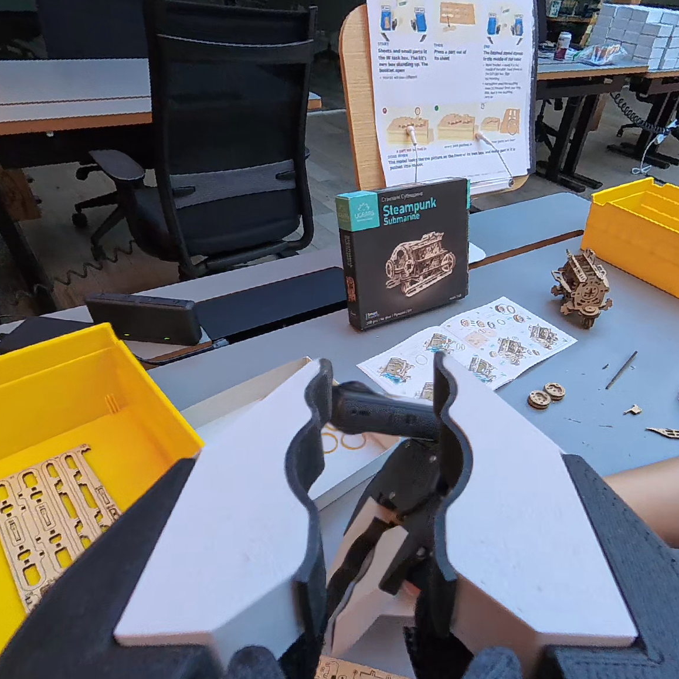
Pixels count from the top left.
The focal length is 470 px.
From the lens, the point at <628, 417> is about 21.5 inches away.
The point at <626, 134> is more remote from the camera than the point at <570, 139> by 37.7 inches.
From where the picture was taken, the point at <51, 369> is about 18.9 inches away.
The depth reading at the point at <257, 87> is 54.5 inches.
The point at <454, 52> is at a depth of 27.1 inches.
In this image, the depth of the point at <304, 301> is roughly 28.9 inches.
